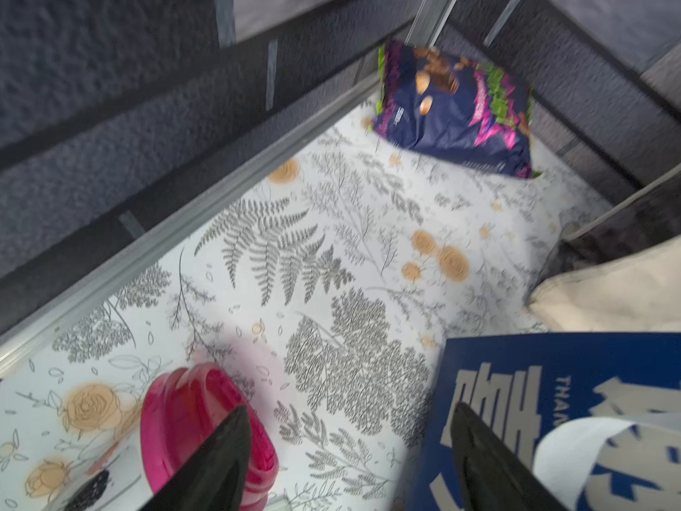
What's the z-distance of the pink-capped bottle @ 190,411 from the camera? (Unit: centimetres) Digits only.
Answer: 14.8
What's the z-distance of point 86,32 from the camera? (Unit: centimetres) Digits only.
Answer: 14.4
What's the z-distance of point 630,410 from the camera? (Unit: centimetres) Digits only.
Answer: 13.8
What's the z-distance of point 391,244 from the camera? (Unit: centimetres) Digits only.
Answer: 30.8
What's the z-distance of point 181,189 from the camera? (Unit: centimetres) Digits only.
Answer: 28.0
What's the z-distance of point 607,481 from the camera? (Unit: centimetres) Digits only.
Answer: 12.9
